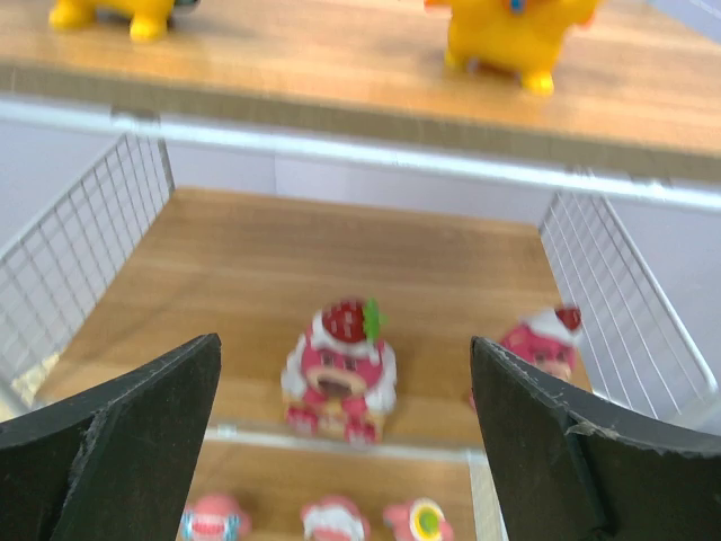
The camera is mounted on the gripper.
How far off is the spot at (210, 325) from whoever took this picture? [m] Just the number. 0.252
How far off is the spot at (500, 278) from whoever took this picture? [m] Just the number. 0.302
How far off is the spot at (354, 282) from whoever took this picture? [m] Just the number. 0.287
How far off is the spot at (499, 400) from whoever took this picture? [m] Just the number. 0.116
